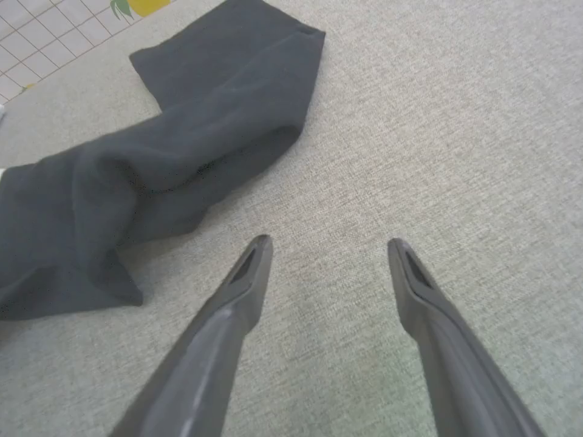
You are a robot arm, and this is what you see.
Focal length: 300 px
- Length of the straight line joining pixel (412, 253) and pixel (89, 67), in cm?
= 30.6
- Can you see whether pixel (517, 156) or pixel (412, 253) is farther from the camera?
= pixel (517, 156)
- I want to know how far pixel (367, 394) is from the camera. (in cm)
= 10.9
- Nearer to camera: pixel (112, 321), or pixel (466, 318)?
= pixel (466, 318)
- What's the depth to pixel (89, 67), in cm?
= 26.4
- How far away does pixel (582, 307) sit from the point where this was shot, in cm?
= 10.0
